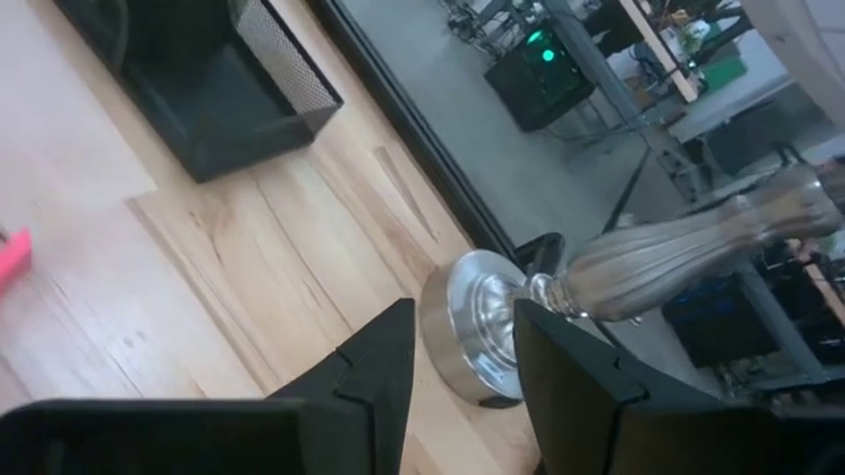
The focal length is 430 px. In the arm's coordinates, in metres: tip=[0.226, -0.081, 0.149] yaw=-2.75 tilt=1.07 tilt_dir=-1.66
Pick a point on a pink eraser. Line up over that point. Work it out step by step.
Pink eraser: pixel (16, 250)
Going straight down, the gripper lands at: (232, 401)
Offset right in the image ≈ -0.106 m
Offset up in the image ≈ 0.046 m
Image right, in the arm's axes = (cos(yaw), sin(yaw)) = (cos(-2.75), sin(-2.75)) = (-0.924, -0.382)
Image up, in the arm's axes = (-sin(yaw), cos(yaw)) = (0.382, -0.924)
Move = offset right * image right + offset up * image up = -0.106 * (-0.924, -0.382) + 0.046 * (0.382, -0.924) = (0.116, -0.002) m
Goal = tip + move = (0.226, -0.081) + (0.116, -0.002) = (0.342, -0.083) m
Distance to move = sqrt(0.116^2 + (-0.002)^2) = 0.116 m
Lined up already (within 0.02 m)? 0.116 >= 0.02, so no
